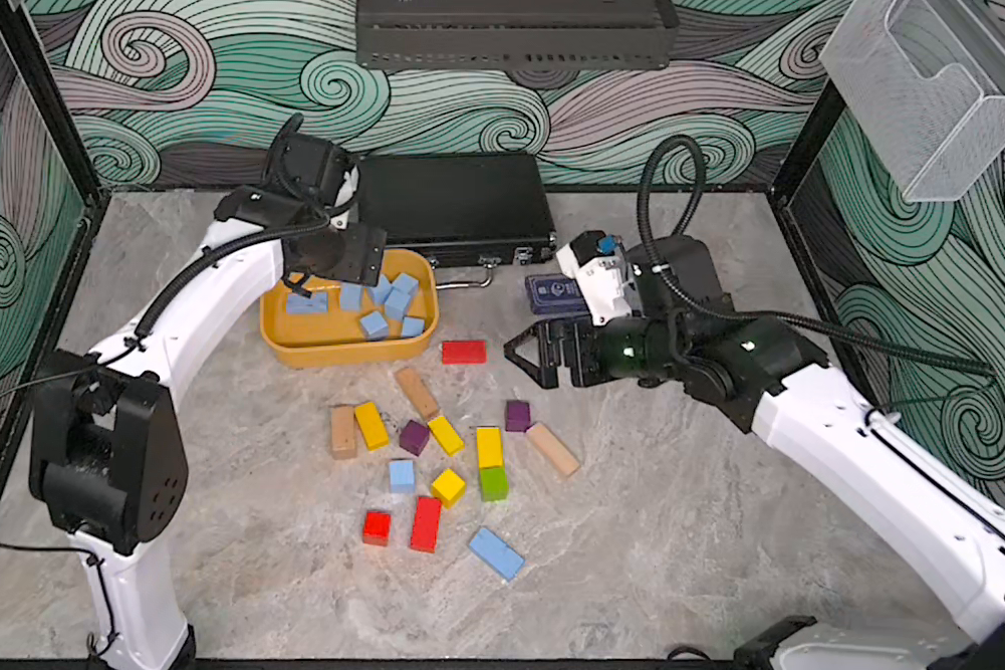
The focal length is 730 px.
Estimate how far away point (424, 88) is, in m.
1.135
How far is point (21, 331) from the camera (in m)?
1.069
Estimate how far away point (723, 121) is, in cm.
118.4
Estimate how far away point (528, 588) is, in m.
0.831
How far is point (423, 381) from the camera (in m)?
0.997
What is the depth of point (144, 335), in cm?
51.7
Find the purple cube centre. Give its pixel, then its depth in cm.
(415, 436), 93.1 cm
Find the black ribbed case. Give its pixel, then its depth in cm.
(410, 198), 118.1 cm
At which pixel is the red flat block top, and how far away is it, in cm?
(451, 350), 103.9 cm
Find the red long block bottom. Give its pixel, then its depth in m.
(426, 509), 0.881 m
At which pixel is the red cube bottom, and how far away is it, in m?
(377, 527), 0.867 m
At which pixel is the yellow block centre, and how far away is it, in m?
(443, 433), 0.942 m
